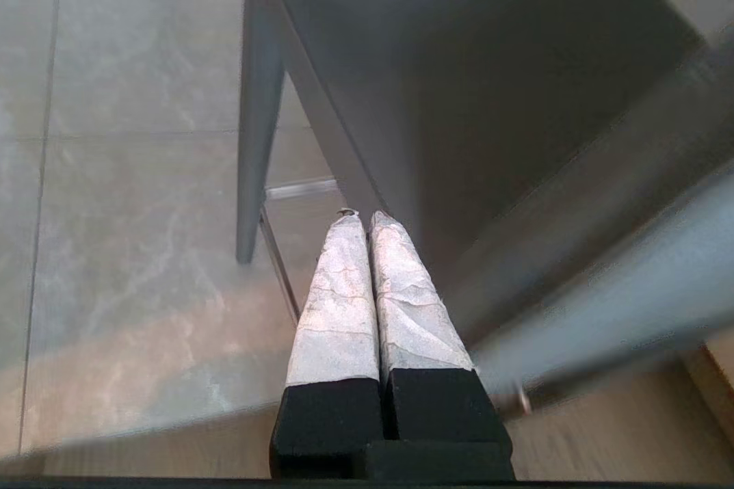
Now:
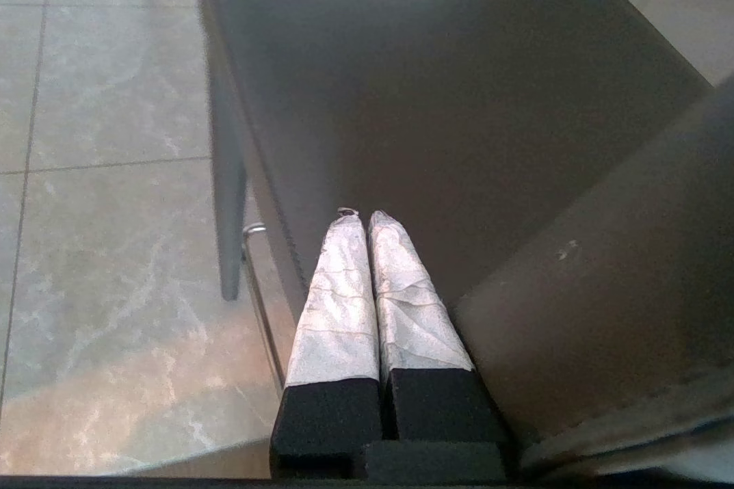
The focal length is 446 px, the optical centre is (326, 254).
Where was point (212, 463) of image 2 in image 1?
[228, 424]
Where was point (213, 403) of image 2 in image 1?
[230, 367]
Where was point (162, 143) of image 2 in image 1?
[178, 116]
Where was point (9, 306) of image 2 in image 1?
[31, 269]
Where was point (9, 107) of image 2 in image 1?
[26, 75]
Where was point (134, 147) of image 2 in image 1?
[150, 119]
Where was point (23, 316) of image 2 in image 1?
[45, 279]
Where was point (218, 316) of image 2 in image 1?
[235, 286]
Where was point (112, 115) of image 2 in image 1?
[128, 86]
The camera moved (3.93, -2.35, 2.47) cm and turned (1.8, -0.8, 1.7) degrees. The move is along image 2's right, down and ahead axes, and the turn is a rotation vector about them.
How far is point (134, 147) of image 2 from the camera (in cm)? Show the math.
In image 1: (150, 119)
Lens distortion: small
With the camera's turn undone = (150, 119) rotated by (-1.8, 0.8, -1.7) degrees = (155, 140)
Disparity in x = 155 − 134 = 21 px
Pixels from centre = 155 − 326 = -171 px
Depth = (focal length × move right − pixels from centre × move ahead) ÷ disparity = (446 × 3.93 − (-171) × 2.47) ÷ 21 = (1752.78 − (-422.37)) ÷ 21 = 2175.15 ÷ 21 = 103.6 cm
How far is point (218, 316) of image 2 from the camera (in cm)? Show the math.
In image 1: (235, 286)
Lens distortion: small
With the camera's turn undone = (235, 286) rotated by (-1.8, 0.8, -1.7) degrees = (242, 303)
Disparity in x = 242 − 218 = 24 px
Pixels from centre = 242 − 326 = -84 px
Depth = (focal length × move right − pixels from centre × move ahead) ÷ disparity = (446 × 3.93 − (-84) × 2.47) ÷ 24 = (1752.78 − (-207.48)) ÷ 24 = 1960.26 ÷ 24 = 81.7 cm
